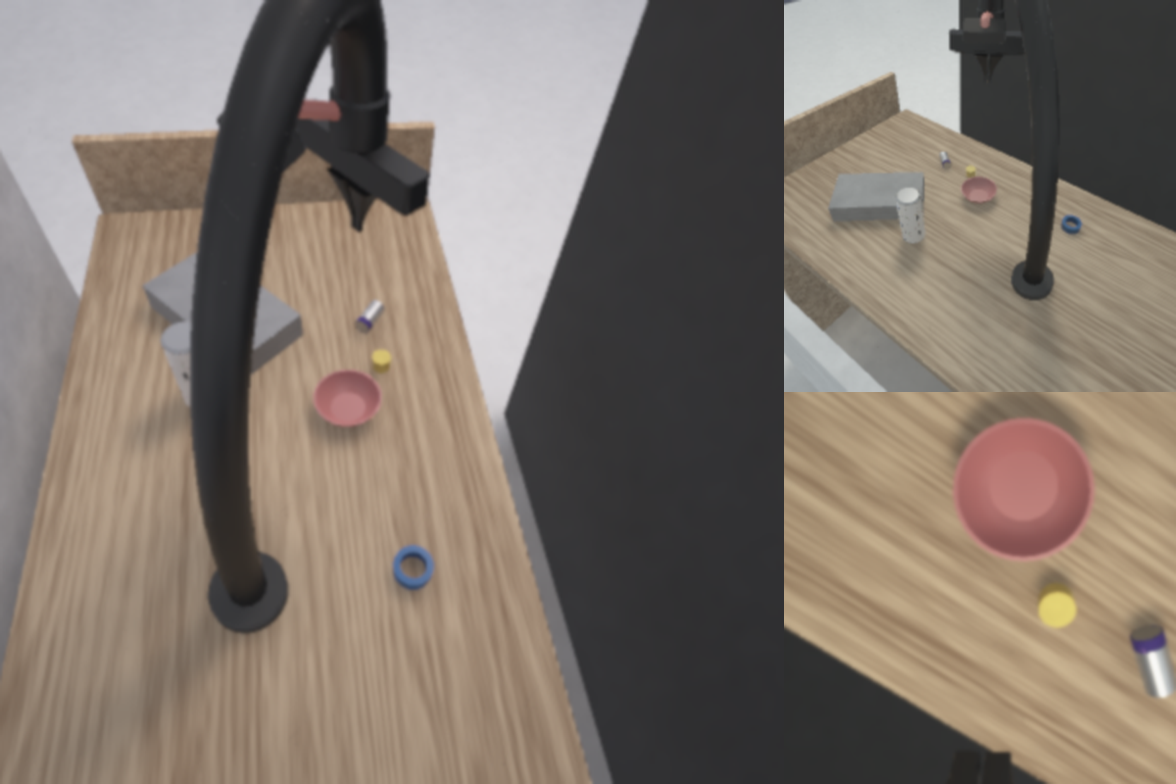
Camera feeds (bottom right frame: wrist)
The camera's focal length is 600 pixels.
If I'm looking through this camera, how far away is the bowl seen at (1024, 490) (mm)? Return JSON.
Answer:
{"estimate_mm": 431}
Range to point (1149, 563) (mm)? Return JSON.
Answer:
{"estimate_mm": 446}
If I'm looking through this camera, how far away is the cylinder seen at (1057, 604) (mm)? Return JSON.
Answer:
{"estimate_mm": 438}
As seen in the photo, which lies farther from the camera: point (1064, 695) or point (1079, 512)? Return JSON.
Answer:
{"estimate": "point (1064, 695)"}
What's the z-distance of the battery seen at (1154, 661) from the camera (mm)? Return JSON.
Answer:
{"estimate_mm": 443}
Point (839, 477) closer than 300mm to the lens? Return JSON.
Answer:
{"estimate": false}
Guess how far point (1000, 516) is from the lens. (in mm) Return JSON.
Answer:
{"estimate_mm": 437}
